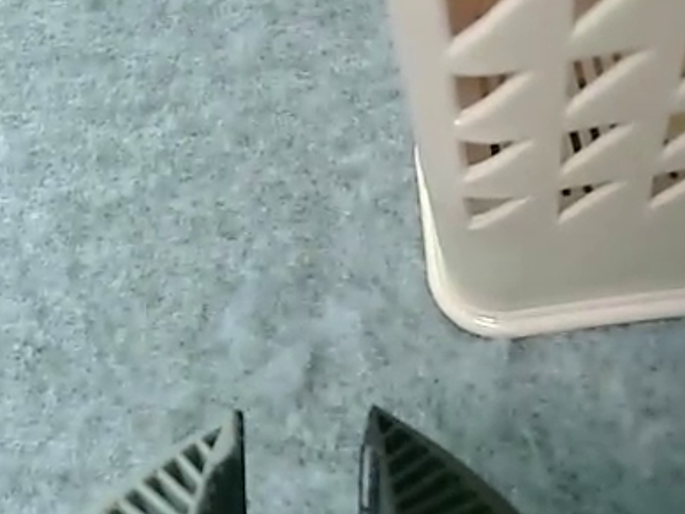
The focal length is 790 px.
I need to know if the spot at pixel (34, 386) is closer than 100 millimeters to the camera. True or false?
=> False.
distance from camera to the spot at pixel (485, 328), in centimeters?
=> Looks like 18 centimeters.
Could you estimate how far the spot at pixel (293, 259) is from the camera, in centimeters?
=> Close to 20 centimeters.
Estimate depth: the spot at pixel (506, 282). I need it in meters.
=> That's 0.17 meters.
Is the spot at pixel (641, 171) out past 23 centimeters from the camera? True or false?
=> False.
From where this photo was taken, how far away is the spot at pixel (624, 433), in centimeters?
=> I'd say 16 centimeters.
